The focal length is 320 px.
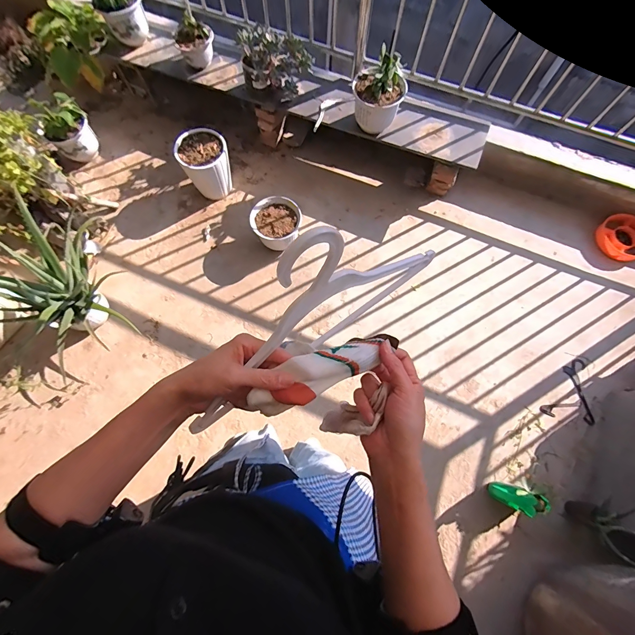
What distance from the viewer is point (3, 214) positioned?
4.982ft

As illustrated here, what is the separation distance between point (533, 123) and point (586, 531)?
5.672 feet

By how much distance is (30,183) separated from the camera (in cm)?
144.8

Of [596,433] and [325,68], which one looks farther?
[325,68]

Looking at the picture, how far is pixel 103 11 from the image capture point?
5.054 ft

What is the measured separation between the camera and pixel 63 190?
5.077 feet

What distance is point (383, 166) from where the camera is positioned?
5.819 feet

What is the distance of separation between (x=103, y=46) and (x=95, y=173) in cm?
71.5

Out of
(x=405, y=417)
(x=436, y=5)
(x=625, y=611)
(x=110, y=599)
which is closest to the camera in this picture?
(x=110, y=599)

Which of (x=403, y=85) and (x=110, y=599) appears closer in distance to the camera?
(x=110, y=599)

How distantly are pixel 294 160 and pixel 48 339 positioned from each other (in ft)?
5.017

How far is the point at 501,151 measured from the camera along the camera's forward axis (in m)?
1.599

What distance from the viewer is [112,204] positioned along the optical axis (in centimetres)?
170.4

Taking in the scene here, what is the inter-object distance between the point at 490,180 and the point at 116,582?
2054mm

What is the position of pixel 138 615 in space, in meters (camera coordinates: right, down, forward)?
(-0.100, 0.167, 0.179)

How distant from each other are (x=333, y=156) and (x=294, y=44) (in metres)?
0.517

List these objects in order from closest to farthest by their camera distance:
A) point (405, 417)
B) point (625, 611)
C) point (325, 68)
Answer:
point (405, 417), point (625, 611), point (325, 68)

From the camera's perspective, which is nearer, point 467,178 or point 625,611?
point 625,611

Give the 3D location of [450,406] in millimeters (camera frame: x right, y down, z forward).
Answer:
(584, 394, 1401)

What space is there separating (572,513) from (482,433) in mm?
390

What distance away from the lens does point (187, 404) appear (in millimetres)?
339

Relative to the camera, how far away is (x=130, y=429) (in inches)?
12.91

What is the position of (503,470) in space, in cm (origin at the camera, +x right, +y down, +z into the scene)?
(75.8, 62.5, 129.7)
